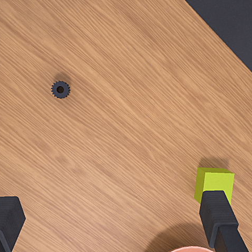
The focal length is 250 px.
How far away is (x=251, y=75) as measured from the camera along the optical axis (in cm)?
41.7

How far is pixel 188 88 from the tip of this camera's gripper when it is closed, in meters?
0.321

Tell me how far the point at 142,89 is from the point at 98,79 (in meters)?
0.069

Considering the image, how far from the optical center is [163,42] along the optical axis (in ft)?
1.283

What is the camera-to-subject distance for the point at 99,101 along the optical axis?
0.388 m

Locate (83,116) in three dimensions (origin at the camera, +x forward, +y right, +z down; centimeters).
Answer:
(38.7, -6.5, -1.5)

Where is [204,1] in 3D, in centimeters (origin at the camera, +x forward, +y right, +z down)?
(128.1, 40.5, -64.1)

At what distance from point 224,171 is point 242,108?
11.1 cm

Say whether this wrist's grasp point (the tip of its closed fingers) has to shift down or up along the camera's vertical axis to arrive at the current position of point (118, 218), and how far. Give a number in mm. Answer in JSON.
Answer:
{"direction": "down", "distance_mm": 114}

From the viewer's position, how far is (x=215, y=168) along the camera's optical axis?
42.2 cm

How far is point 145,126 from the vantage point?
40.2cm

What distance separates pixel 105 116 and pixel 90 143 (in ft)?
0.156

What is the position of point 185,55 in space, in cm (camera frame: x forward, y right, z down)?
(39.8, 9.5, -11.2)

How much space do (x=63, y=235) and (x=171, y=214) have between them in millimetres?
180

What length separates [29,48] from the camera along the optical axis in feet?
1.202

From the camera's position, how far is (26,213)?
0.392 m

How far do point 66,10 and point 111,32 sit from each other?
70mm

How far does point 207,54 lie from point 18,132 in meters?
0.318

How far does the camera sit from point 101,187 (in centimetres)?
40.3

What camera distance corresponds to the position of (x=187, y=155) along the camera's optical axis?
1.369 ft
